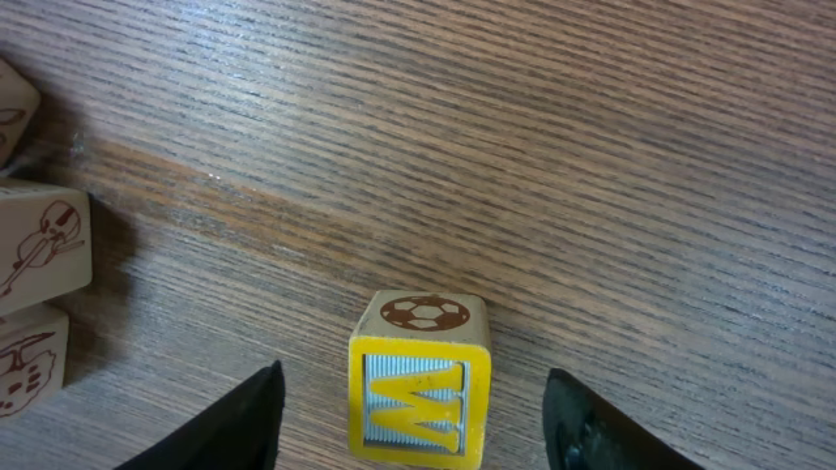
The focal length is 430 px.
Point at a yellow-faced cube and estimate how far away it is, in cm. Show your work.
Location: (419, 347)
Edge pixels: (349, 375), (488, 383)
Apparent size = √((488 - 349)² + (383 - 375)²) = 139 px
True size ≈ 2.8 cm
Depth = focal length × true size / apparent size = 430 × 2.8 / 139 = 8.7 cm
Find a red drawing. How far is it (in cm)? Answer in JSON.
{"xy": [47, 242], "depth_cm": 11.1}
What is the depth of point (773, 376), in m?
0.108
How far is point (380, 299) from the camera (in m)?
0.108
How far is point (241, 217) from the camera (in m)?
0.118
